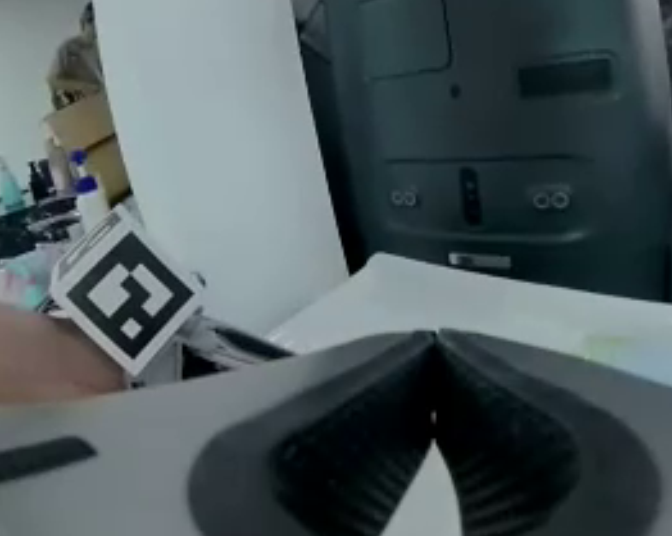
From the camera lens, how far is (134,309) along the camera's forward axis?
0.729ft

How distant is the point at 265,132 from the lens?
0.541 meters

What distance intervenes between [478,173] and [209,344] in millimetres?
404

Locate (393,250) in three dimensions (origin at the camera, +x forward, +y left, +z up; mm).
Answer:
(673, -98, 29)

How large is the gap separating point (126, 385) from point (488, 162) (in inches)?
18.14

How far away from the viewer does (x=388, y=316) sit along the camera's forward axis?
1.466 feet

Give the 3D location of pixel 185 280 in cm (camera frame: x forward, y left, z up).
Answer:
(23.3, 8.7, -1.0)

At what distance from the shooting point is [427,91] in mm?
485

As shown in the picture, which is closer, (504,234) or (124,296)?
(124,296)

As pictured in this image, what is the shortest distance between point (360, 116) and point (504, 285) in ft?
1.165

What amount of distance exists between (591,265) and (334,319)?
34.6cm

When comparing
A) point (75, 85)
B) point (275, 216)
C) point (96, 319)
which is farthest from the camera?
point (75, 85)

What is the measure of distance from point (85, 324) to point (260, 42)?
44.1 centimetres

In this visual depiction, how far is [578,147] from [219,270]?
519mm

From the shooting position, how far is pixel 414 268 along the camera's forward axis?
1.592ft

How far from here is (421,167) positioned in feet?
1.816

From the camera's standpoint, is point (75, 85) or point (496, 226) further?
point (75, 85)

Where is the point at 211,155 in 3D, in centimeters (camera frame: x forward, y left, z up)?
(51.1, 17.1, 14.3)

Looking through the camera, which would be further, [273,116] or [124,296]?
[273,116]

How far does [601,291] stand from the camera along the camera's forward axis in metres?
0.474

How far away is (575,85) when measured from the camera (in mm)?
365

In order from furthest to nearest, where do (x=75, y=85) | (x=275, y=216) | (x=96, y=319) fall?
(x=75, y=85)
(x=275, y=216)
(x=96, y=319)

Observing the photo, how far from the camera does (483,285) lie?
0.412 metres
